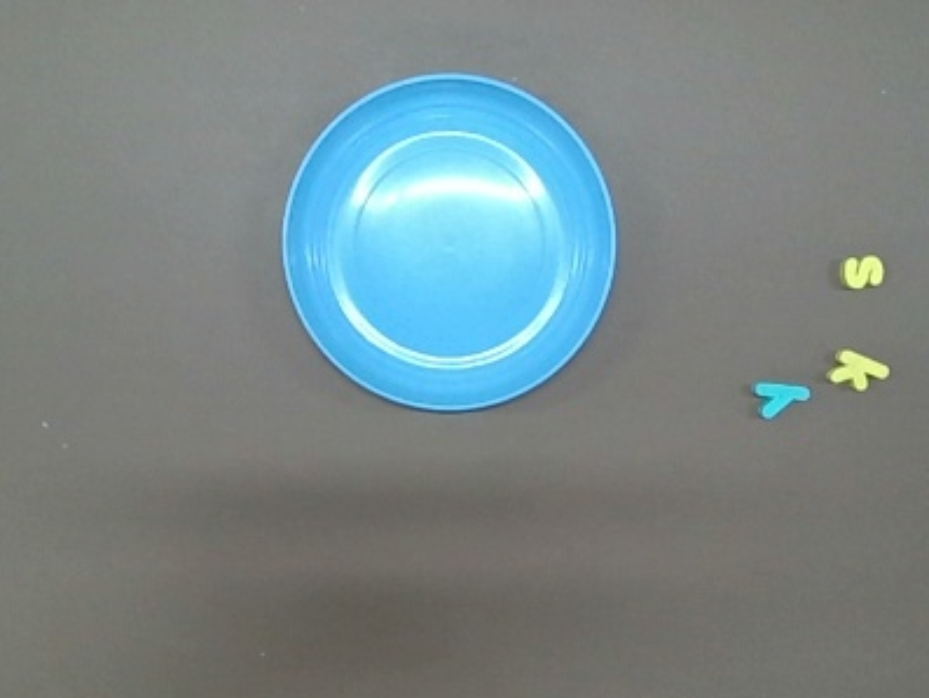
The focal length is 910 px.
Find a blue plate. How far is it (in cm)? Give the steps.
Pixel: (450, 216)
Edges: (449, 76), (449, 408)
Size in the image = 408 − 76 = 332 px
Real size ≈ 19.6 cm
Distance from the camera = focal length × real size / size in the image = 910 × 19.6 / 332 = 53.7 cm
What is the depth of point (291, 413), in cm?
57.3
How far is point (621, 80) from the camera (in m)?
0.553
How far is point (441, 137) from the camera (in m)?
0.544
